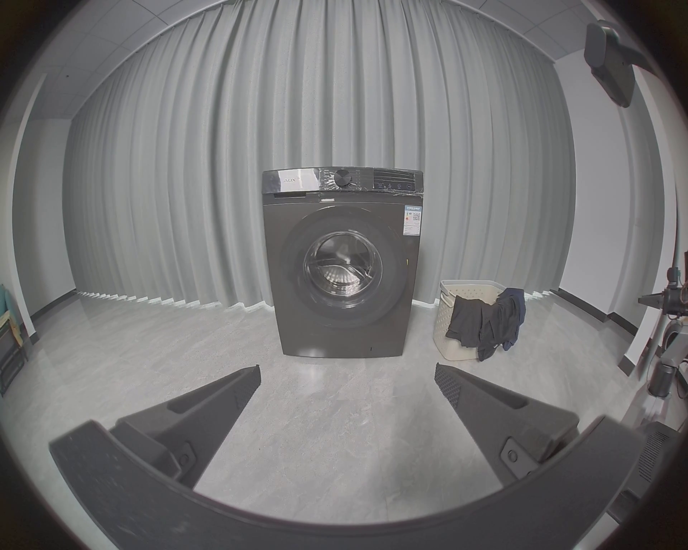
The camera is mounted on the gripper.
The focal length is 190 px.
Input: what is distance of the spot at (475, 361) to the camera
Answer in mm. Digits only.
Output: 782
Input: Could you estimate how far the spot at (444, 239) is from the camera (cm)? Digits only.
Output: 119.6
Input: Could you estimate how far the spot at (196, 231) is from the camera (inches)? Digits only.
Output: 45.2
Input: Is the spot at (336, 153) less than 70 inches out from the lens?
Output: yep
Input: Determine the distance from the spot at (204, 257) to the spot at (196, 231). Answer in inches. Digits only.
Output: 8.0
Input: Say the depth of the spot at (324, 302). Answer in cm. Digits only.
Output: 76.1
